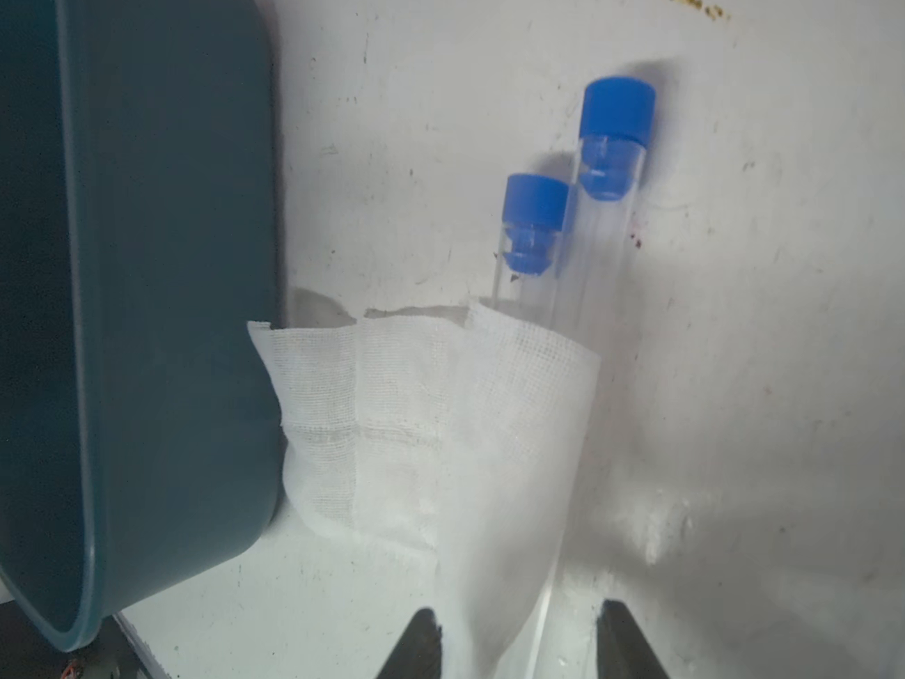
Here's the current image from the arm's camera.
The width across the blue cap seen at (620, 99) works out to 0.015 m.
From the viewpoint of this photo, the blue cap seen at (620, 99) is 0.097 m away.
